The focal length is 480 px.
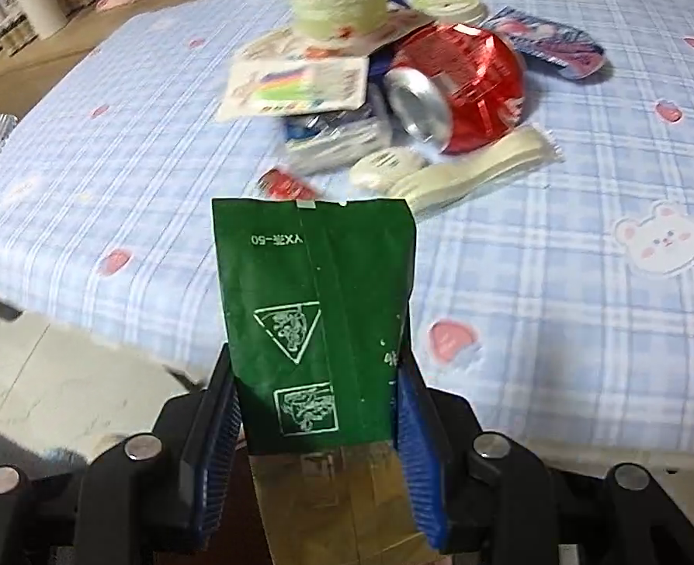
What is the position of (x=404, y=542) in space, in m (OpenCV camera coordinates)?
(0.015, 0.064, 0.105)

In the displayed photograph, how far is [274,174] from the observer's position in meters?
0.346

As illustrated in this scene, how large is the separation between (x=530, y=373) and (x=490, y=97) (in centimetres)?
20.7

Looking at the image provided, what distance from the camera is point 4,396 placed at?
0.903m

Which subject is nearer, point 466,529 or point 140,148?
point 466,529

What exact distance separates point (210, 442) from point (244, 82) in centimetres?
32.8

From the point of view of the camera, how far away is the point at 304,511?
102 mm

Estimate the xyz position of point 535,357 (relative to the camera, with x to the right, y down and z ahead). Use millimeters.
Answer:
(98, 40, 234)

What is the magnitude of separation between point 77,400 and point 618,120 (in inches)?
40.08

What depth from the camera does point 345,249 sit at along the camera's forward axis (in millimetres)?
117

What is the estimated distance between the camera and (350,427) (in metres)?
0.106

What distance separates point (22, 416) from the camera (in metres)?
0.862

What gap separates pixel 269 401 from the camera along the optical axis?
105 mm

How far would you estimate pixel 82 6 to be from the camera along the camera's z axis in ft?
3.598

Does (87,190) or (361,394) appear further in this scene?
(87,190)

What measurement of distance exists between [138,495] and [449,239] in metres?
0.249

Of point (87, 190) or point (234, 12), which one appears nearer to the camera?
point (87, 190)

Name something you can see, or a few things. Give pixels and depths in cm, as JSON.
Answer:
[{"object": "small red packet", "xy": [289, 187], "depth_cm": 33.2}]
